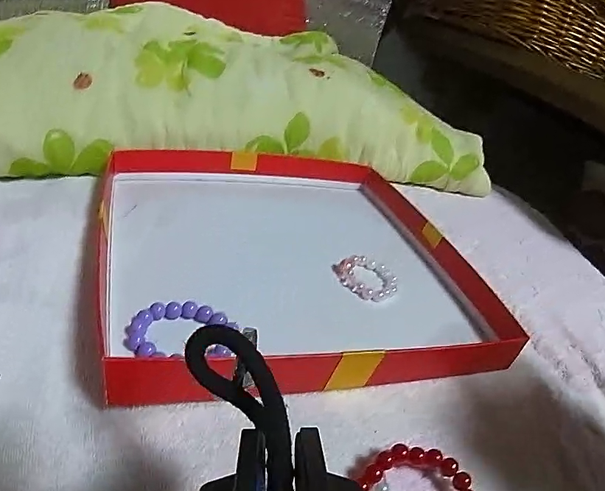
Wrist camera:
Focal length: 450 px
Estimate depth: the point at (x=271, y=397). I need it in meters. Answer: about 0.113 meters
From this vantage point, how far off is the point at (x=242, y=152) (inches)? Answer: about 17.6 inches
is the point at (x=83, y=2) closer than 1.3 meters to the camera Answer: yep
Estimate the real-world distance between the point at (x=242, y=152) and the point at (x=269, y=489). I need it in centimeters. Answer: about 38.3 centimeters
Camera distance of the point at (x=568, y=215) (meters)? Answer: about 0.887 meters
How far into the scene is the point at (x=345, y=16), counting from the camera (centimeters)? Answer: about 96.7 centimeters
